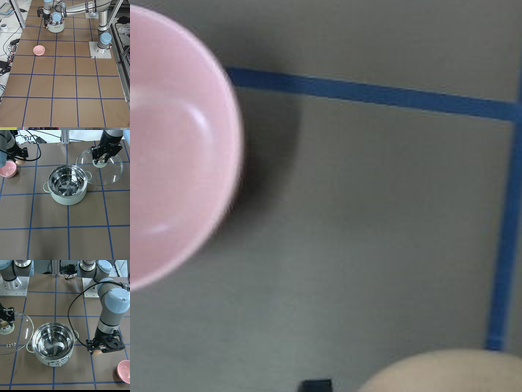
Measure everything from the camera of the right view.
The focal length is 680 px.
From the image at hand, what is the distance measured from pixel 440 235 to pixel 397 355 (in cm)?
6.8

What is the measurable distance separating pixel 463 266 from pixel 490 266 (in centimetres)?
1.4

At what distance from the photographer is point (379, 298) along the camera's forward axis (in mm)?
367

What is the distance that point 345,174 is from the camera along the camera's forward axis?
0.37 meters

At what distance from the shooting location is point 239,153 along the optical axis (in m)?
0.35

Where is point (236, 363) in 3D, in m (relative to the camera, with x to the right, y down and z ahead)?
(-0.047, 0.089, 0.376)

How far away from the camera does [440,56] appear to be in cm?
37.0

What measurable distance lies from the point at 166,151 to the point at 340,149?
9.4cm

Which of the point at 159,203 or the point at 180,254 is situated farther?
the point at 159,203

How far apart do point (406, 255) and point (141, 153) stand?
0.15 m

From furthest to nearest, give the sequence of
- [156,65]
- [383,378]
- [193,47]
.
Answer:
[156,65], [193,47], [383,378]

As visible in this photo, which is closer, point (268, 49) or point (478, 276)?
point (478, 276)

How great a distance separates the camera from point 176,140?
0.38 m

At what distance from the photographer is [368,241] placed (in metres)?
0.37

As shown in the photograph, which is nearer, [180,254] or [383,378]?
[383,378]

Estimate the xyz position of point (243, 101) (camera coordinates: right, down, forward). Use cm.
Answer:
(-4.5, -5.2, 38.4)

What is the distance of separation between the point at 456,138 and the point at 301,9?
0.11 metres

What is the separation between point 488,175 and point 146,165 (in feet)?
0.61

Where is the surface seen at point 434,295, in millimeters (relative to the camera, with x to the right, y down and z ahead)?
(58, 54, 363)

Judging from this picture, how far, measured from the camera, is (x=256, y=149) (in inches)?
15.03

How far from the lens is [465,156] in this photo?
36.4 cm

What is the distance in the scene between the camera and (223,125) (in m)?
0.36

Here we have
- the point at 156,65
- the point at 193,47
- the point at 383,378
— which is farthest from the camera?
the point at 156,65
